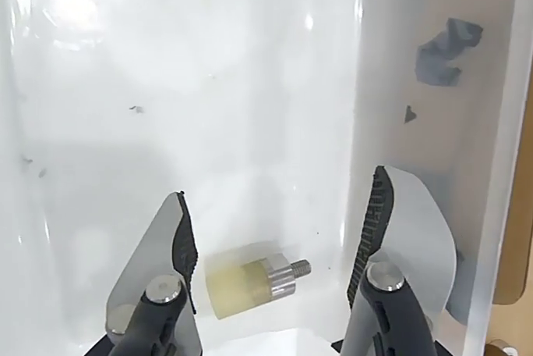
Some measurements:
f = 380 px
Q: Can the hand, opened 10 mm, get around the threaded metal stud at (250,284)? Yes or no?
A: no
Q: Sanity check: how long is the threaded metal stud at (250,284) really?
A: 57 mm
